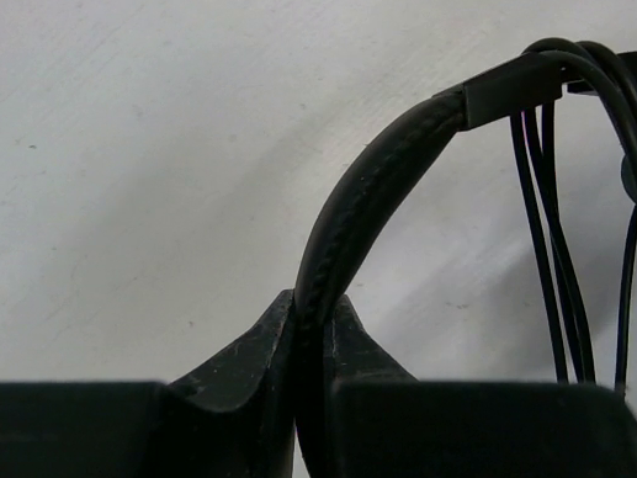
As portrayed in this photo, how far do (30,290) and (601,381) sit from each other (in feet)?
1.05

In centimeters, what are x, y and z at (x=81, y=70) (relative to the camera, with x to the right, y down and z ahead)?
(-12.8, -9.1, 26.6)

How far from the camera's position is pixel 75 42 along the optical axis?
0.871 feet

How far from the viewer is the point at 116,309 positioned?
0.27m

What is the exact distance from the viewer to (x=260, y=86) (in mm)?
259

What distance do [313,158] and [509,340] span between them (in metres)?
0.14

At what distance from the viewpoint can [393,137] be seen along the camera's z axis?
0.12m

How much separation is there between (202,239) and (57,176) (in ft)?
0.29

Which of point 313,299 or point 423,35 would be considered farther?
point 423,35

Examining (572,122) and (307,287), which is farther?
(572,122)

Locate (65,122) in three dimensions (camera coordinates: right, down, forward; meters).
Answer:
(-0.138, -0.063, 0.268)

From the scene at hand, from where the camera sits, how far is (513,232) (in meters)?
0.25

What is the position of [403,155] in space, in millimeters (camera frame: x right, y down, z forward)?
(20, -20, 114)

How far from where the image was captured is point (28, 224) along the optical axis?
272 millimetres

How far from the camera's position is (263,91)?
260 millimetres

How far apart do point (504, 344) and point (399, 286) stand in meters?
0.07

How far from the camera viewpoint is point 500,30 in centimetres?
24.9

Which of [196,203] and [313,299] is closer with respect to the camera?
[313,299]

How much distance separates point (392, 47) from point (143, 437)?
9.99 inches

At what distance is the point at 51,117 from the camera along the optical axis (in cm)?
26.8
